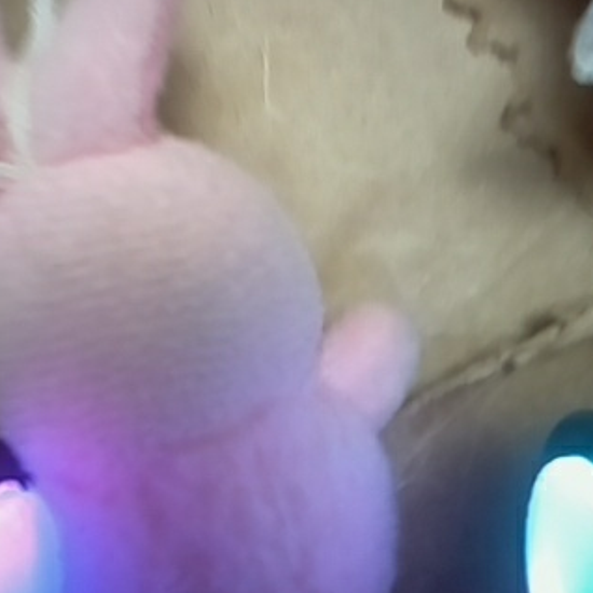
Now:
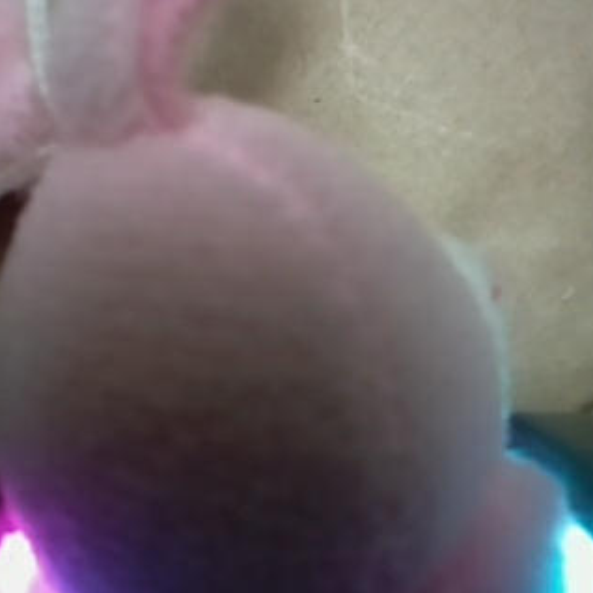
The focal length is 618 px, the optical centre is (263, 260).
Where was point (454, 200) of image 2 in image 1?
[342, 214]
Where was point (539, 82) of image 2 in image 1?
[402, 133]
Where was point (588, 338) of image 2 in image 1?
[441, 313]
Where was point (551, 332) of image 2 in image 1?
[414, 309]
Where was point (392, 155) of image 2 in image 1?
[299, 182]
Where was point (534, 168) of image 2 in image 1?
[399, 192]
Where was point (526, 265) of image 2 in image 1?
[395, 260]
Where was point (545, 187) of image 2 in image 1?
[407, 205]
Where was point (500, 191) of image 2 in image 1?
[375, 207]
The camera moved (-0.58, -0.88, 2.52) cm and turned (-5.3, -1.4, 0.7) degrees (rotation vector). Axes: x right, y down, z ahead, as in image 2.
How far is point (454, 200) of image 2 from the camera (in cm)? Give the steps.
Match in image 1: (342, 214)
Lens distortion: small
Without the rotation = (342, 214) rotated by (5.3, 1.4, -0.7) degrees = (357, 155)
Disparity in x = 357 - 454 = -97 px
Pixels from centre = 357 - 263 = 94 px
Depth = (focal length * move right - pixels from centre * move ahead) / disparity = (618 * (-0.58) - 94 * 2.52) / (-97) = (-358.44 - 236.88) / (-97) = -595.32 / (-97) = 6.1 cm
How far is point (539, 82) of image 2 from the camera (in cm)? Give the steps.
Match in image 1: (402, 133)
Lens distortion: too large to triangulate
Estimated depth ≈ 6.0 cm
